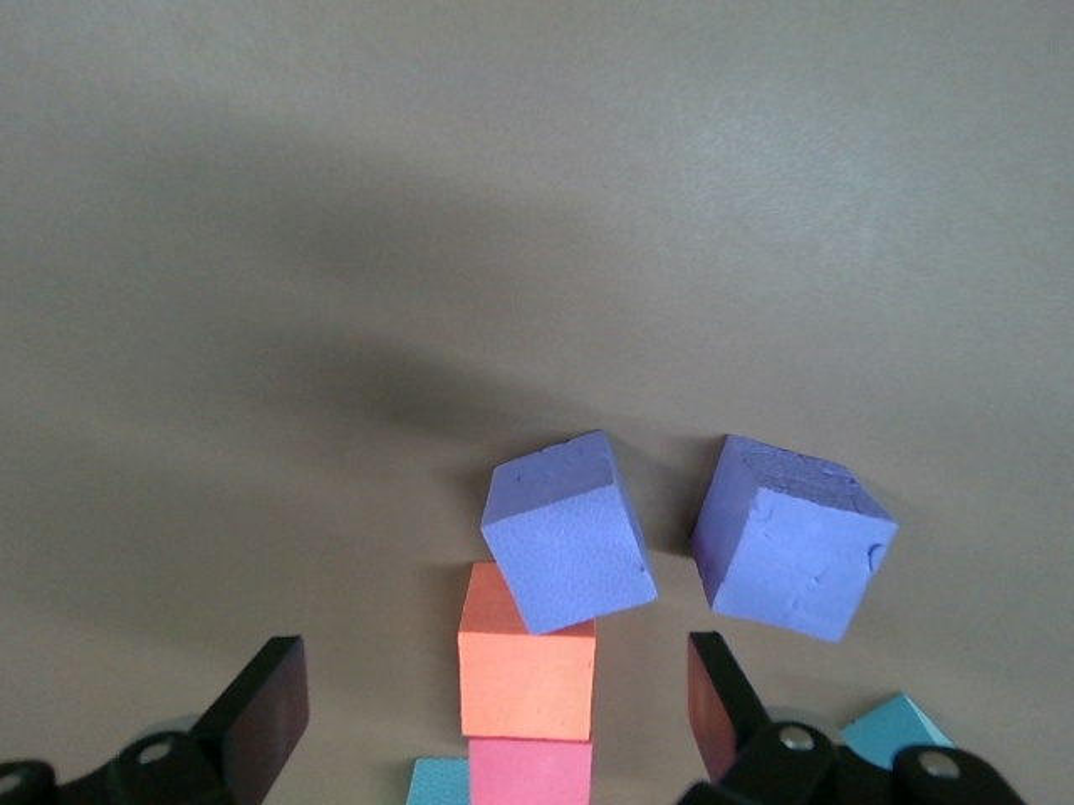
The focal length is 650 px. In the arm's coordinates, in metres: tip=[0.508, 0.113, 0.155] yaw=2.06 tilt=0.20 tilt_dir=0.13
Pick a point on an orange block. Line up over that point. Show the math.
Orange block: at (527, 683)
Spot straight below the gripper: (538, 428)
Offset right in the picture ~ -0.003 m
Offset up in the picture ~ -0.101 m
Picture right, in the arm's axes = (cos(yaw), sin(yaw)) = (cos(2.06), sin(2.06)) = (-0.470, 0.883)
Picture up, in the arm's axes = (-sin(yaw), cos(yaw)) = (-0.883, -0.470)
Move = offset right * picture right + offset up * picture up = -0.003 * (-0.470, 0.883) + (-0.101) * (-0.883, -0.470) = (0.091, 0.045) m
Goal = tip + move = (0.508, 0.113) + (0.091, 0.045) = (0.599, 0.158) m
Distance to move = sqrt(0.091**2 + 0.045**2) = 0.102 m
Already lined up (within 0.02 m)? 0.102 >= 0.02, so no
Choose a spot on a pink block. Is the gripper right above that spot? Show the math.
Pink block: at (521, 772)
Spot straight below the gripper: (538, 428)
Offset right in the picture ~ -0.007 m
Offset up in the picture ~ -0.154 m
Picture right, in the arm's axes = (cos(yaw), sin(yaw)) = (cos(2.06), sin(2.06)) = (-0.470, 0.883)
Picture up, in the arm's axes = (-sin(yaw), cos(yaw)) = (-0.883, -0.470)
Move = offset right * picture right + offset up * picture up = -0.007 * (-0.470, 0.883) + (-0.154) * (-0.883, -0.470) = (0.139, 0.066) m
Goal = tip + move = (0.508, 0.113) + (0.139, 0.066) = (0.647, 0.179) m
Distance to move = sqrt(0.139**2 + 0.066**2) = 0.154 m
Lined up (within 0.02 m)? 0.154 >= 0.02, so no
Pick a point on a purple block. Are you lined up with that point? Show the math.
Purple block: at (792, 537)
Spot straight below the gripper: (538, 428)
Offset right in the picture ~ 0.108 m
Offset up in the picture ~ -0.026 m
Picture right, in the arm's axes = (cos(yaw), sin(yaw)) = (cos(2.06), sin(2.06)) = (-0.470, 0.883)
Picture up, in the arm's axes = (-sin(yaw), cos(yaw)) = (-0.883, -0.470)
Move = offset right * picture right + offset up * picture up = 0.108 * (-0.470, 0.883) + (-0.026) * (-0.883, -0.470) = (-0.028, 0.108) m
Goal = tip + move = (0.508, 0.113) + (-0.028, 0.108) = (0.480, 0.221) m
Distance to move = sqrt((-0.028)**2 + 0.108**2) = 0.112 m
Lined up (within 0.02 m)? 0.112 >= 0.02, so no
